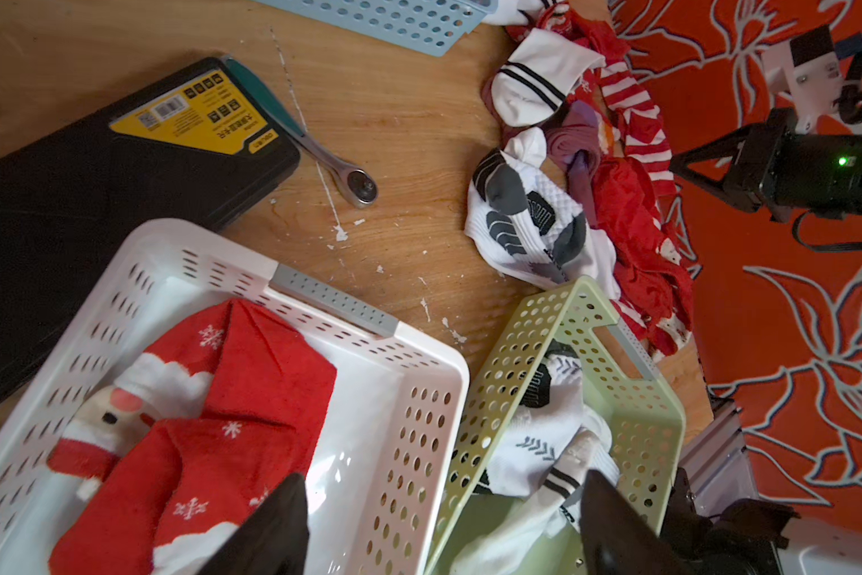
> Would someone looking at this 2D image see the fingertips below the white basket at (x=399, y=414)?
yes
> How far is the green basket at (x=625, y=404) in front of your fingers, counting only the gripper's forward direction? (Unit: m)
0.271
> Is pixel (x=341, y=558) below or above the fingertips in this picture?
below
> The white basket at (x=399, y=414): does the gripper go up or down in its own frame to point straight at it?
down
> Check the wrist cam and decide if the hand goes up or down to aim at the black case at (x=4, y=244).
up
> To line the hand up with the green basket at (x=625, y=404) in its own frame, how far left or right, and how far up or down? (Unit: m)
right: 0.215 and down: 0.240
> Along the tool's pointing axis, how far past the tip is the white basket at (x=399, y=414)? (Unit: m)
0.165
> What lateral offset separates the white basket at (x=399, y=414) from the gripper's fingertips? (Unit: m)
left: 0.034
